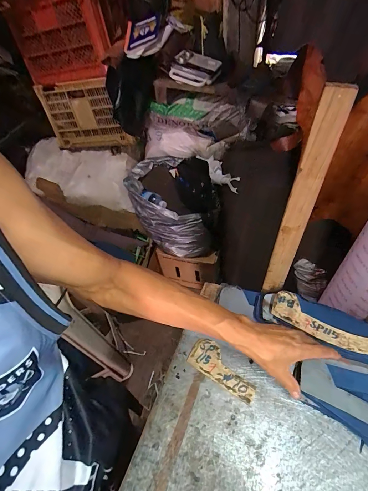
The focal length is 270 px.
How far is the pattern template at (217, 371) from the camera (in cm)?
46.6
